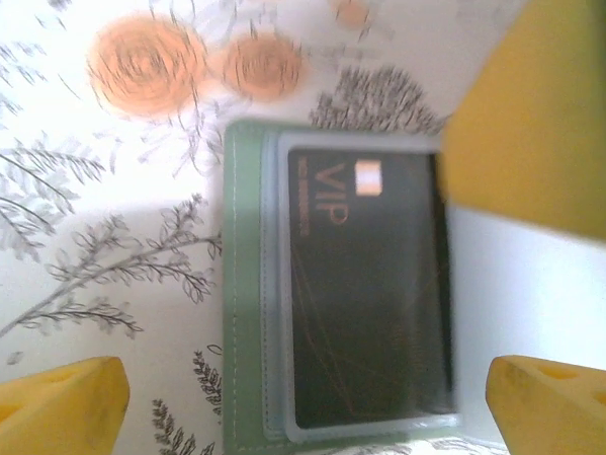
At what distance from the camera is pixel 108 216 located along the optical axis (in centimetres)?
12.9

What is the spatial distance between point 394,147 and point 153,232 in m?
0.09

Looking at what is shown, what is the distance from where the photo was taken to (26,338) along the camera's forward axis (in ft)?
0.39

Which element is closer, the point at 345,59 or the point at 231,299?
the point at 231,299

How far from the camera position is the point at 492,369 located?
0.10 m

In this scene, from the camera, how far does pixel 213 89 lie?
142 mm

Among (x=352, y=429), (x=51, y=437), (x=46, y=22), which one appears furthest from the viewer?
(x=46, y=22)

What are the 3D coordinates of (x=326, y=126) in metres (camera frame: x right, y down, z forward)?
(0.009, -0.037, 0.144)

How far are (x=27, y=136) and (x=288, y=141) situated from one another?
0.09 meters

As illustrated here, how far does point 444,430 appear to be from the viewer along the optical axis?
120 mm

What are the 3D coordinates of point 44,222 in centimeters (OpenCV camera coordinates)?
(-8.3, -0.2, 12.7)

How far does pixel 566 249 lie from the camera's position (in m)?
0.14

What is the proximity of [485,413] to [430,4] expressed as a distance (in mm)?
156

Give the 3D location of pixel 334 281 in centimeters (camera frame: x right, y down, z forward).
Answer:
(1.0, 1.7, 12.2)

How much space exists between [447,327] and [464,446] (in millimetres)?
41

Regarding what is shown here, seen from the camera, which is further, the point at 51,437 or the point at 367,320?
the point at 367,320

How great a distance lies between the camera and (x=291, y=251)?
0.12 meters

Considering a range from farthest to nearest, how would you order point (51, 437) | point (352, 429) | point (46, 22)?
point (46, 22) → point (352, 429) → point (51, 437)

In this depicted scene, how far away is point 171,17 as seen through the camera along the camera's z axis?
146 millimetres

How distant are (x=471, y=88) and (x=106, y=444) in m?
0.10

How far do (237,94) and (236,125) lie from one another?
12 mm

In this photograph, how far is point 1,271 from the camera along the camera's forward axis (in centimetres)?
12.3

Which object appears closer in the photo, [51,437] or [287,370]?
[51,437]
